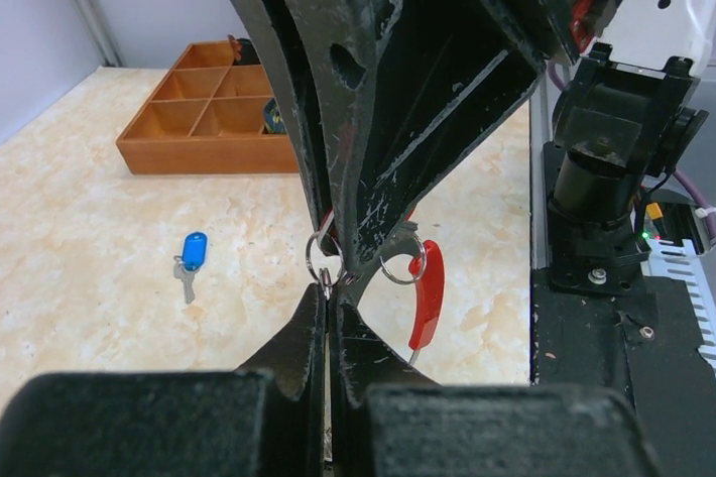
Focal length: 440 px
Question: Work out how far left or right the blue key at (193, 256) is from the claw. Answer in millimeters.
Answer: left by 133 mm

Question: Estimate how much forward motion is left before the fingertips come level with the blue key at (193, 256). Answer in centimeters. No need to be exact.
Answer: 18 cm

